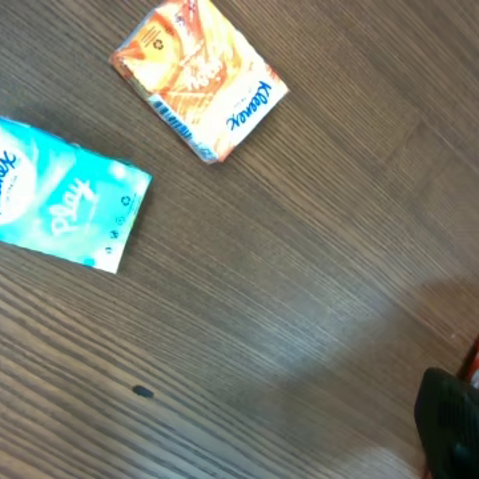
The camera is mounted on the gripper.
If the next step is backing off from the Kleenex pack, which way, left or right in the camera image, should the gripper head?
1: left
2: right
=> 2
Between the claim that the orange packet located at <188, 60> is further left than the Kleenex pack and the claim that the Kleenex pack is further left than the orange packet located at <188, 60>, which is mistaken, the first claim or the second claim?
1: the second claim
2: the first claim
=> 2
